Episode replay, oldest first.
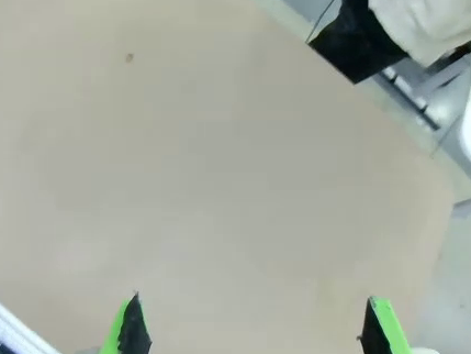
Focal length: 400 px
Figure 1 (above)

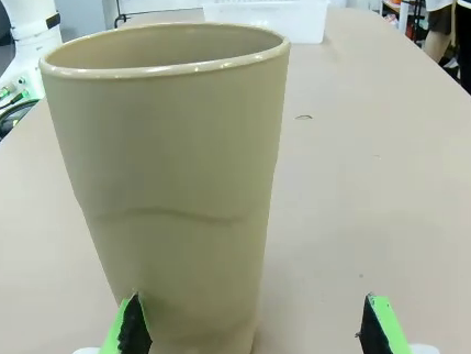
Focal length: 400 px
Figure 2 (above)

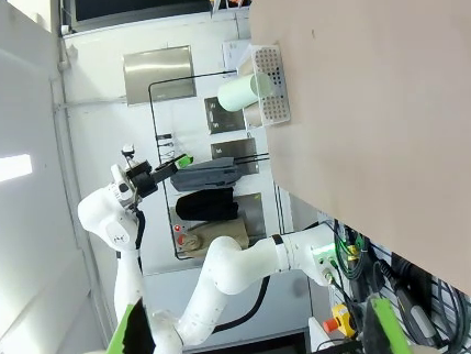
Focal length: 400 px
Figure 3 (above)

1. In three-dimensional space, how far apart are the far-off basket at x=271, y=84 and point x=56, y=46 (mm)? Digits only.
3680
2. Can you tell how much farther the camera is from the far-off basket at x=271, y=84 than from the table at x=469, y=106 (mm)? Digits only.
630
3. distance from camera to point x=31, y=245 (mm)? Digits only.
2919
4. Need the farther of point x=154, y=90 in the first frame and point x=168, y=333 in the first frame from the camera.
point x=154, y=90 in the first frame
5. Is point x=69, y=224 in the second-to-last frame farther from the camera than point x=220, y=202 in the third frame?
no
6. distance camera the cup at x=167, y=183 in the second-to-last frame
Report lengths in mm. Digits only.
105
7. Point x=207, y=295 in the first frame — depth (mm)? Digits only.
481
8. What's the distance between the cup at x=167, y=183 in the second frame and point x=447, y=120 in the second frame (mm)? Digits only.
407
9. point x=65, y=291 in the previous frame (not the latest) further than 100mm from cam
yes
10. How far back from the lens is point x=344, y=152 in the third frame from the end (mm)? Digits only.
617
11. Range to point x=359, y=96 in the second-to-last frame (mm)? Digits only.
461
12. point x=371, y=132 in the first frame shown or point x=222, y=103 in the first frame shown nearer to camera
point x=222, y=103 in the first frame shown
